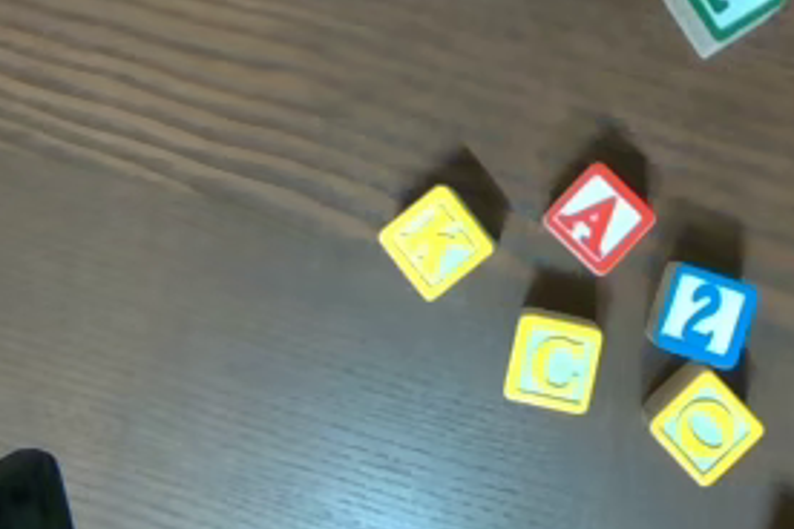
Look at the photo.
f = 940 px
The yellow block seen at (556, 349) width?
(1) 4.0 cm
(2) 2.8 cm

(2)

